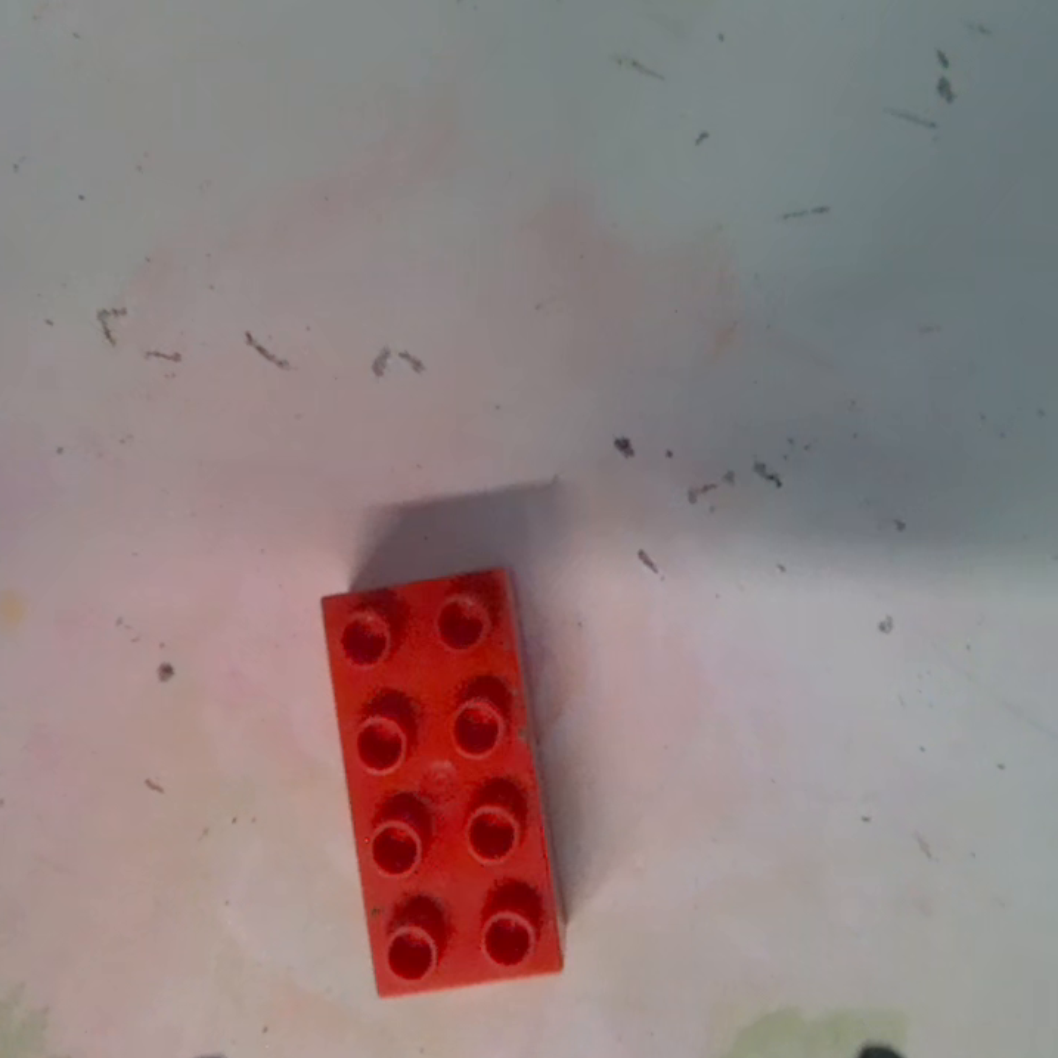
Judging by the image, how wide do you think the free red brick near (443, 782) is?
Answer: 1.3 inches
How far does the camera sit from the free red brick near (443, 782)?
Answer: 6.6 inches
